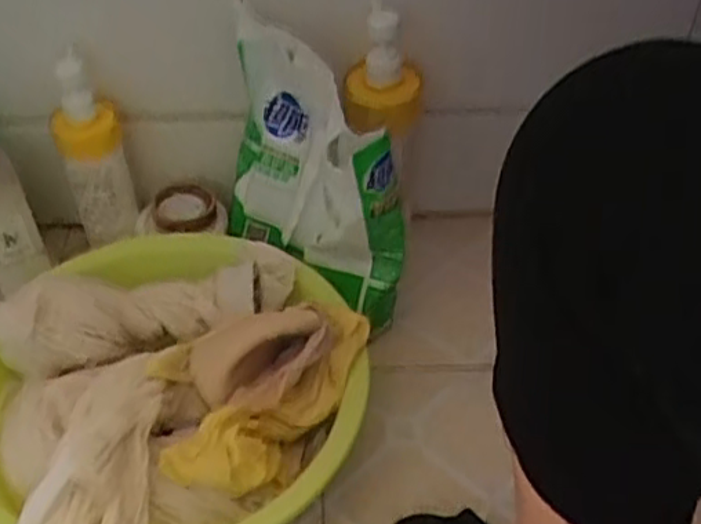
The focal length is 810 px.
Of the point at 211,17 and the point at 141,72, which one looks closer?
the point at 211,17

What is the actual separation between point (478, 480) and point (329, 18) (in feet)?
1.477

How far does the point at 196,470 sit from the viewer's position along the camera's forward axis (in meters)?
0.636

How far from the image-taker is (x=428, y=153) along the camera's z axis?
1148 mm

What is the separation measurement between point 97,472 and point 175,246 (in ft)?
0.933

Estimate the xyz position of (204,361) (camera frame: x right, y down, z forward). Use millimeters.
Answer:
(-121, 83, 673)

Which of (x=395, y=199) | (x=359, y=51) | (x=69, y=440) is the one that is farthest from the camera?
(x=359, y=51)

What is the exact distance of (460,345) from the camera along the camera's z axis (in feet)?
2.924

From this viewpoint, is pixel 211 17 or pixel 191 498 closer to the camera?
pixel 191 498

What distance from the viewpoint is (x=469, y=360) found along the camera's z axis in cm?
87.9

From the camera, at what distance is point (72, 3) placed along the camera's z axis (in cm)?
94.2

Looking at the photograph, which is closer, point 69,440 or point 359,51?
point 69,440

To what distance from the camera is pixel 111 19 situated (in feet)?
3.035

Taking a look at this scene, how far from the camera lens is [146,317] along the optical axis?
0.766 m

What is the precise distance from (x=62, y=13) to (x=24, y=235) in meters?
0.286

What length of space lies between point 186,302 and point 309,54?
0.265 m

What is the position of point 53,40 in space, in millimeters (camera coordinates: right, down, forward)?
(-368, -274, 1008)

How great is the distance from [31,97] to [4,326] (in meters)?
0.509

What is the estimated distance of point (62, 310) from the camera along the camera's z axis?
687 millimetres

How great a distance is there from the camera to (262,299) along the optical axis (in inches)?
31.34

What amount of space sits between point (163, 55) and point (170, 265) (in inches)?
10.10

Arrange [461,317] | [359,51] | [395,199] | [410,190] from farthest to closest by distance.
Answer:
[410,190], [461,317], [359,51], [395,199]

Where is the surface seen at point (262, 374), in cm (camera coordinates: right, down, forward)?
(-7.1, 9.1, 65.8)
